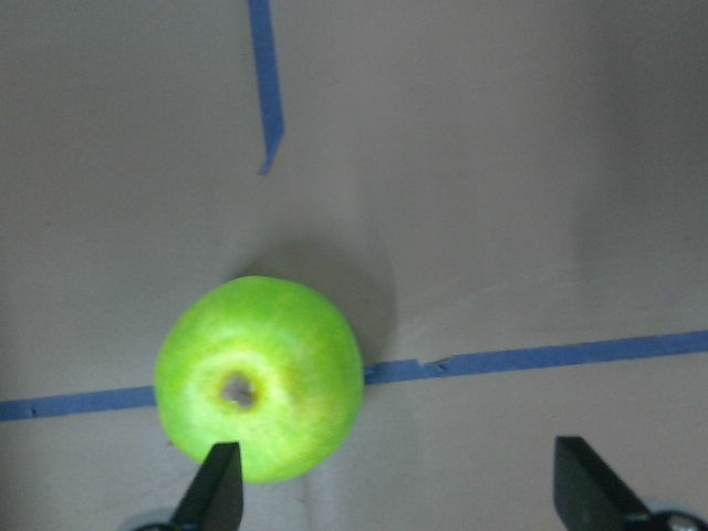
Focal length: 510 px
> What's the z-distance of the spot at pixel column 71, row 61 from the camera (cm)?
24.2 cm, roughly.
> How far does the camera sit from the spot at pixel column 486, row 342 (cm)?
24.0 cm, roughly.
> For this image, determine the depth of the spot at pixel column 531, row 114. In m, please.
Around 0.233 m.
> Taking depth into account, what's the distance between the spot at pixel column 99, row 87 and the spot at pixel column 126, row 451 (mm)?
Straight line: 176 mm.
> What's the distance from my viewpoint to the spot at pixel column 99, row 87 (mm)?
That's 242 mm.
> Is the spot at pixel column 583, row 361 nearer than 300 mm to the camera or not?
yes
